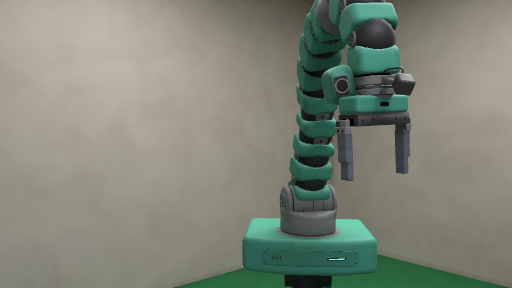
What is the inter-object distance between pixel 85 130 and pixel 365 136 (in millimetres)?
2742

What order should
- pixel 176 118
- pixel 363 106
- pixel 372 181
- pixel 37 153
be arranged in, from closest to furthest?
pixel 363 106
pixel 37 153
pixel 176 118
pixel 372 181

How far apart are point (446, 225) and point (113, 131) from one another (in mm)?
2943

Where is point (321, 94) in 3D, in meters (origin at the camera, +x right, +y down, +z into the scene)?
(0.167, -0.126, 1.052)

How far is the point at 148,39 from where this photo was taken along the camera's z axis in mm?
3160

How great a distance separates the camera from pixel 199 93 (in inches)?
136.67

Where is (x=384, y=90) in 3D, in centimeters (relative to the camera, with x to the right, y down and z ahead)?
(20.1, -8.4, 64.5)

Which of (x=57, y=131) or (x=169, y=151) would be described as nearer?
(x=57, y=131)

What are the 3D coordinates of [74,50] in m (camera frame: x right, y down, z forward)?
(-1.235, -0.636, 2.809)

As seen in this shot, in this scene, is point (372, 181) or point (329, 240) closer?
point (329, 240)

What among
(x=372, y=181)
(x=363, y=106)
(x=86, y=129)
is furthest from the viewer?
(x=372, y=181)

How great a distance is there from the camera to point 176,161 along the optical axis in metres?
3.342

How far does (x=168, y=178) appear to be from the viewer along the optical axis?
329.8 cm

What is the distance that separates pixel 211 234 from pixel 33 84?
1.822m

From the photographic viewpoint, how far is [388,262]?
396.8 centimetres

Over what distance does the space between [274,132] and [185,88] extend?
3.496ft

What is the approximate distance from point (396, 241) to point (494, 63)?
185.2cm

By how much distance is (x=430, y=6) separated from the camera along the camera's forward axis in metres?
3.758

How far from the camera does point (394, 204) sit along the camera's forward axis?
4079mm

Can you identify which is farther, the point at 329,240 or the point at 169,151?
the point at 169,151

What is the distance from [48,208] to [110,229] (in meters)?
0.460

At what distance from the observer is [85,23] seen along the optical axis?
285.3cm

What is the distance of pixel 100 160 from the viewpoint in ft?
9.647
